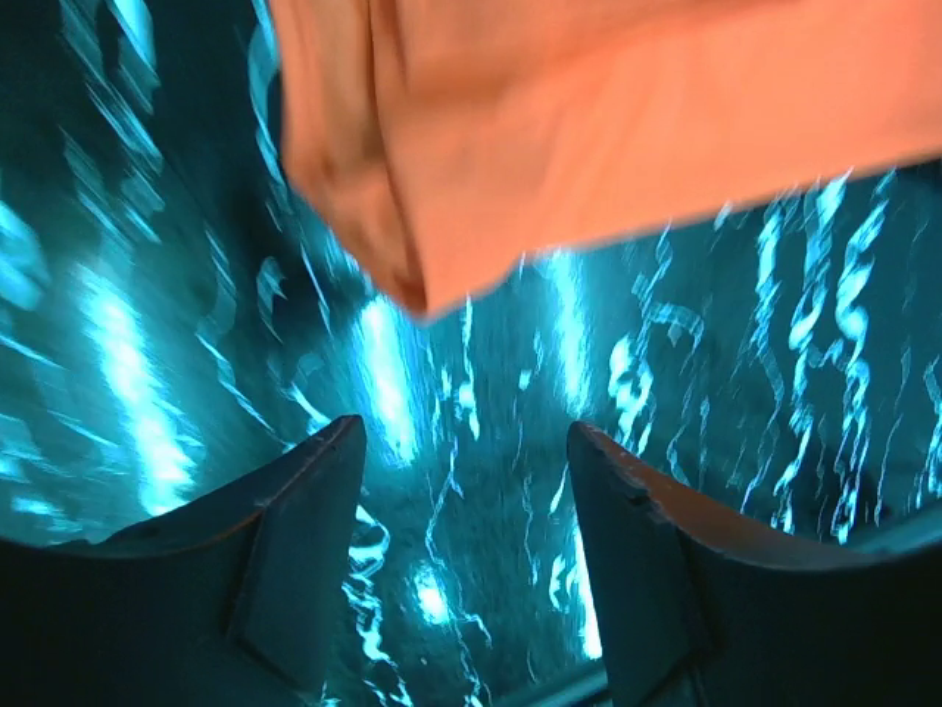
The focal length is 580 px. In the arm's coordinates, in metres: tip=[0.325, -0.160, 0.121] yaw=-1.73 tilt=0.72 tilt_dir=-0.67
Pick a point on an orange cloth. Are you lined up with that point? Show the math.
Orange cloth: pixel (465, 136)
Where the gripper would land if it went straight down: (368, 343)
Offset right in the image ≈ 0.031 m
Offset up in the image ≈ 0.083 m
Image right, in the arm's axes = (cos(yaw), sin(yaw)) = (cos(-1.73), sin(-1.73)) = (-0.159, -0.987)
Image up, in the arm's axes = (-sin(yaw), cos(yaw)) = (0.987, -0.159)
Move = offset right * image right + offset up * image up = 0.031 * (-0.159, -0.987) + 0.083 * (0.987, -0.159) = (0.077, -0.044) m
Target = tip + move = (0.325, -0.160) + (0.077, -0.044) = (0.402, -0.204) m
Distance to move = sqrt(0.077^2 + (-0.044)^2) = 0.089 m
Lined up (within 0.02 m)? 0.089 >= 0.02, so no
